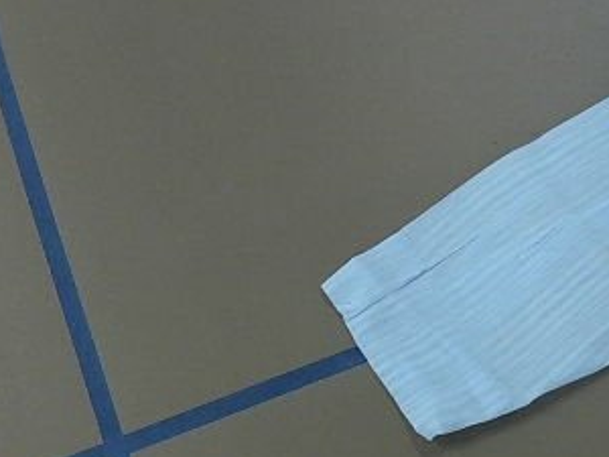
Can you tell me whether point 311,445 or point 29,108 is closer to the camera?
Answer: Point 311,445.
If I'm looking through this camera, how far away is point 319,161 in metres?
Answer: About 0.515 metres.
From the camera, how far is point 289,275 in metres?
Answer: About 0.493 metres.
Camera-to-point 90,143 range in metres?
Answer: About 0.535 metres.
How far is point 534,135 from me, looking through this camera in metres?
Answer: About 0.506 metres.
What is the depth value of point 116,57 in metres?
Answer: About 0.553 metres.
